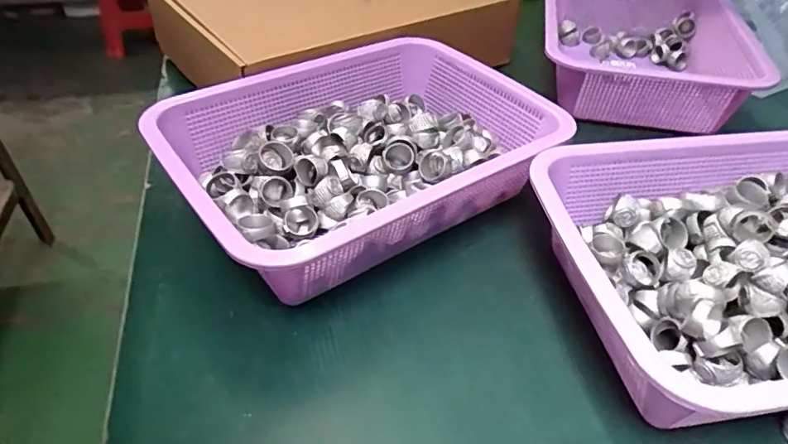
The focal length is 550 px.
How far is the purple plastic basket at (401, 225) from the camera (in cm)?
45.9
